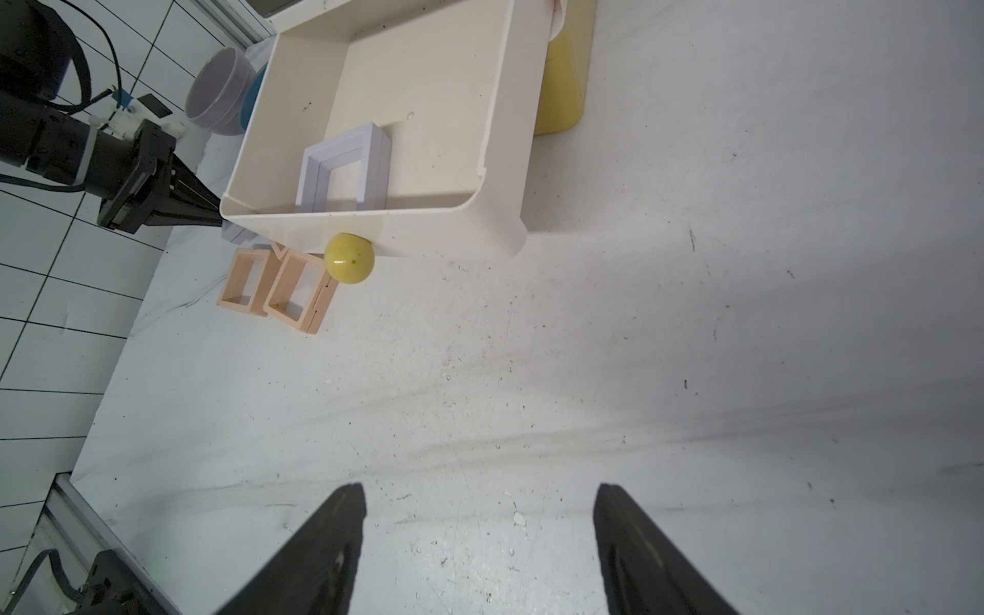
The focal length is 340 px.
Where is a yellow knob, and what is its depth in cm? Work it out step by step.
Pixel: (350, 257)
Opposite edges: (324, 253), (373, 263)
Span in pixels = √((373 - 324)² + (263 - 253)²) = 50 px
True span ≈ 2.8 cm
Distance from the camera = focal length · true span / span in pixels = 340 · 2.8 / 50 = 19.0 cm
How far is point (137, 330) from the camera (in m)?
0.501
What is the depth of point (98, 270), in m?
0.500
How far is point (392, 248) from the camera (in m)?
0.207
